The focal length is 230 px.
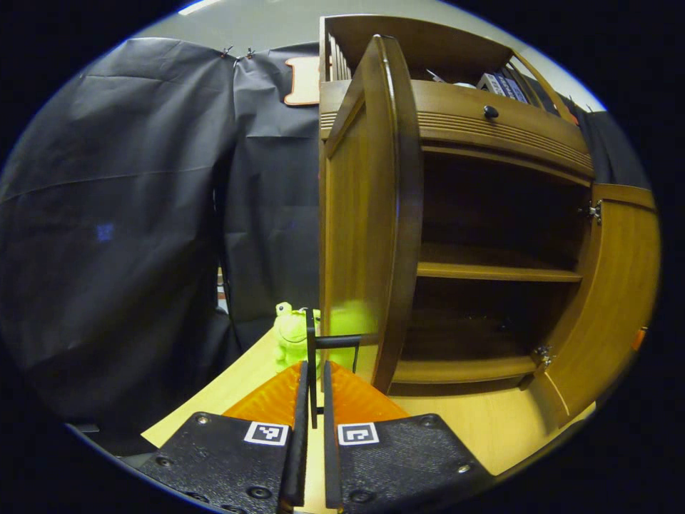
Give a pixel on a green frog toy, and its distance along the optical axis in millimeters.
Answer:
[293, 331], 510 millimeters

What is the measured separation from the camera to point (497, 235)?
541 mm

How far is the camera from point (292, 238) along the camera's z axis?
2.394 ft

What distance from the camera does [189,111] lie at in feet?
1.356

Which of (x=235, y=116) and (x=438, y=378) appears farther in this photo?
(x=235, y=116)

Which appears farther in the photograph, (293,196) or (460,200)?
(293,196)

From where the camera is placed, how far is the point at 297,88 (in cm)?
62.9

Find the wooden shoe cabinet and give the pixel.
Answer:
[499, 128]

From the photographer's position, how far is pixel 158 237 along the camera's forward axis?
0.405 meters

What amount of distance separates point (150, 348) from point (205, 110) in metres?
0.814

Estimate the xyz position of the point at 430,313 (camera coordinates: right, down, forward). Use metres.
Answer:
(0.294, 0.210, 0.695)

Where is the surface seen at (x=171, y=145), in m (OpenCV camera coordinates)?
(-0.421, -0.323, 0.389)

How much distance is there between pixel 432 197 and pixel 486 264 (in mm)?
272

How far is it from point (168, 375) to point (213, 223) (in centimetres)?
56.9

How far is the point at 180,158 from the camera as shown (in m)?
0.419

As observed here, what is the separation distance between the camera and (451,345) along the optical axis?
51.9 centimetres

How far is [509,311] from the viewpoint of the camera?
0.591 m

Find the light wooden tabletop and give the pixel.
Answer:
[471, 427]

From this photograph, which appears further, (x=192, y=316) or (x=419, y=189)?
(x=192, y=316)

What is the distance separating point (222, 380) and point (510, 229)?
0.907 m
